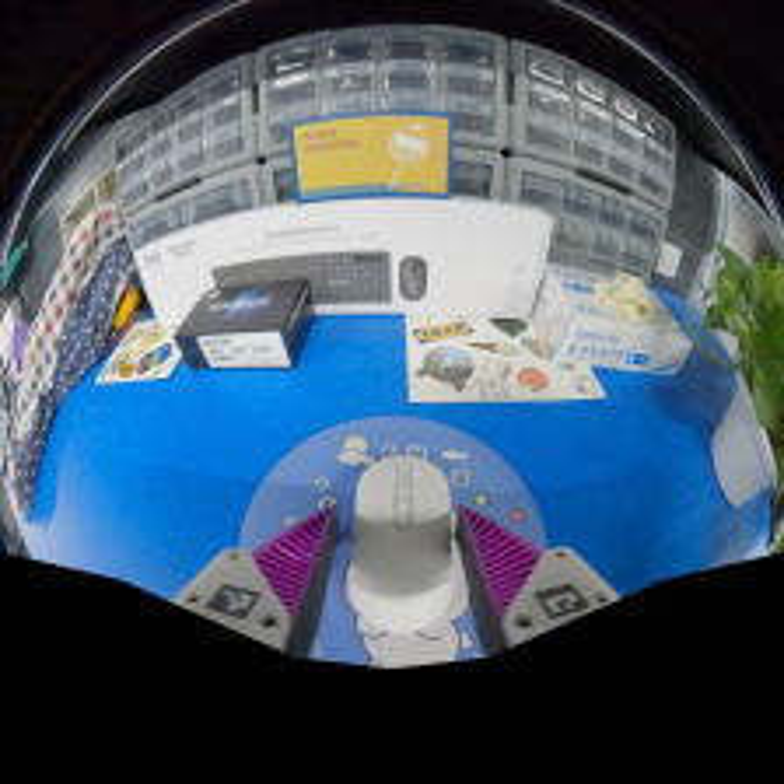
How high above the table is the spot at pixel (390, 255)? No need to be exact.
78 millimeters.

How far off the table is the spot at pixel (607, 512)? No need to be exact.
0 millimeters.

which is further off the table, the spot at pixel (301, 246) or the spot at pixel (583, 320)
The spot at pixel (301, 246).

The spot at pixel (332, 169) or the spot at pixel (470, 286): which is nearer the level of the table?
The spot at pixel (470, 286).

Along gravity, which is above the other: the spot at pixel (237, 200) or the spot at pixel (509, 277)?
The spot at pixel (237, 200).

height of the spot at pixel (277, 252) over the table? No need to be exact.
89 millimeters.

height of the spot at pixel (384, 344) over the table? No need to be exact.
0 millimeters.

